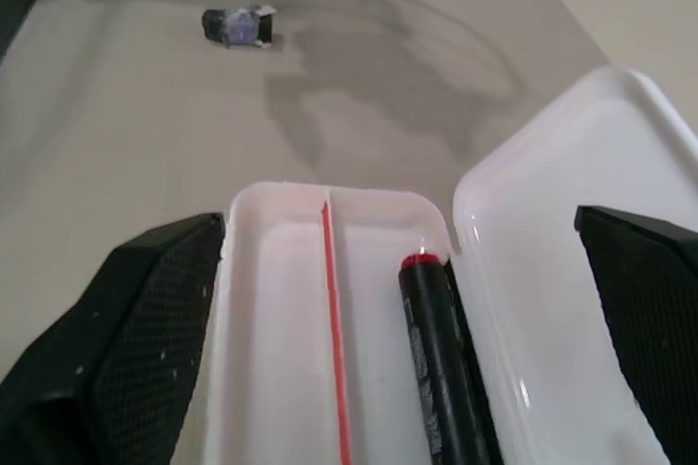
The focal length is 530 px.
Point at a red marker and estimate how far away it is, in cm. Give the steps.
Pixel: (448, 377)
Edges: (418, 386), (480, 375)
Apparent size = √((480 − 418)² + (386 − 375)²) = 63 px
Real size ≈ 2.1 cm
Depth = focal length × real size ÷ apparent size = 530 × 2.1 ÷ 63 = 17.7 cm
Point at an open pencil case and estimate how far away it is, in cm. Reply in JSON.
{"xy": [277, 396], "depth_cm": 16.7}
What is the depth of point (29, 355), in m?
0.059
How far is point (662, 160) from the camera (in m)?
0.156
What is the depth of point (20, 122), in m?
0.223
